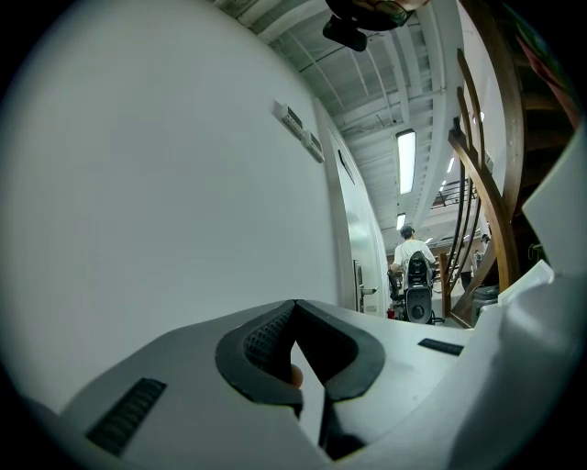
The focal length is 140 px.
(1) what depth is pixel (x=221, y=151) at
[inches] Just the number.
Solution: 5.7
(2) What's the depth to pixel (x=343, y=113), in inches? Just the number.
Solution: 43.1
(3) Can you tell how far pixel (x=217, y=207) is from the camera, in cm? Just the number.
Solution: 13.3
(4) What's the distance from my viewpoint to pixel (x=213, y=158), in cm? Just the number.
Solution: 13.4
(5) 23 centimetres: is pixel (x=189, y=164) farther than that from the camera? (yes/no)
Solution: No
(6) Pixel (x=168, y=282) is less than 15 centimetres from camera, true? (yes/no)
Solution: Yes
